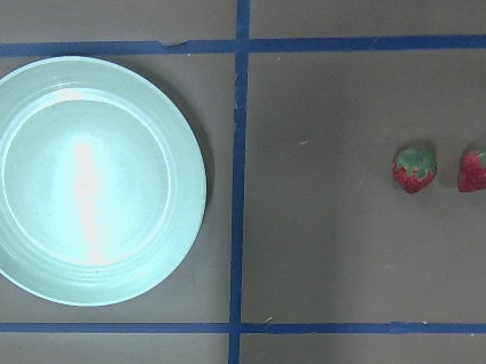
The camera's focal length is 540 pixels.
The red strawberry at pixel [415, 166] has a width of 3.0 cm.
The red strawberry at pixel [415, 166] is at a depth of 40.4 cm.
